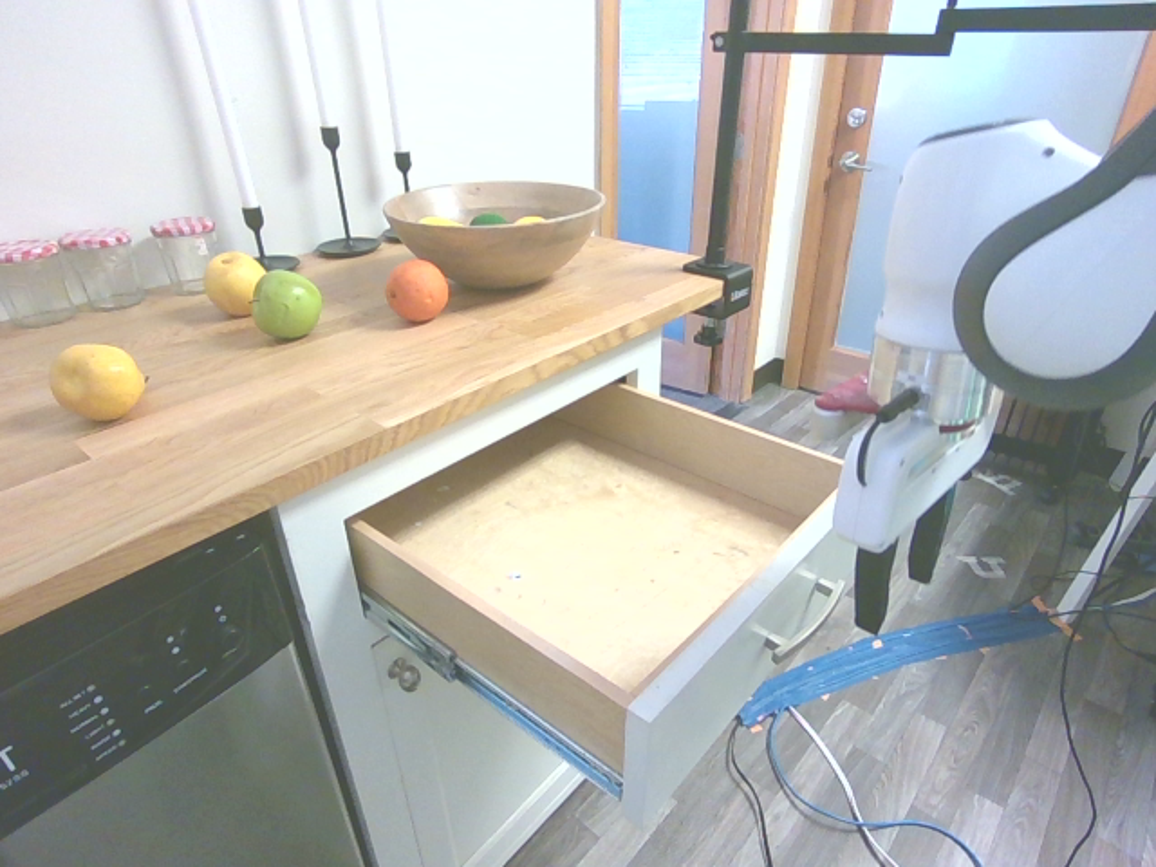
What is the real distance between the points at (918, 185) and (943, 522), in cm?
26.9
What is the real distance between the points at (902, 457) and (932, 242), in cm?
13.0
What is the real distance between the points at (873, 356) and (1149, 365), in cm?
18.2
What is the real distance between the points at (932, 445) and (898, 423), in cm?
3.7
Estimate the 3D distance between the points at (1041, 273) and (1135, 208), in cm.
4.0
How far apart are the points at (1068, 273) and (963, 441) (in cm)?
22.7
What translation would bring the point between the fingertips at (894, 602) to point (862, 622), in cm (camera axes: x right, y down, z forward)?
-3.8, 0.8, -3.0
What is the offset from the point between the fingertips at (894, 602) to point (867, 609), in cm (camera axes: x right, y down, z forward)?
-3.7, -0.4, -3.9
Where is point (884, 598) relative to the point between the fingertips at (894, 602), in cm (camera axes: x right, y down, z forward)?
-3.2, -1.6, -5.5
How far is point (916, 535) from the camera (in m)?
0.571
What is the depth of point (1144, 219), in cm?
29.1
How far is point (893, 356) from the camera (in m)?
0.461
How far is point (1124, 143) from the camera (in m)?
0.296
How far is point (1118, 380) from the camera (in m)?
0.316
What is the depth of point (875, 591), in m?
0.505
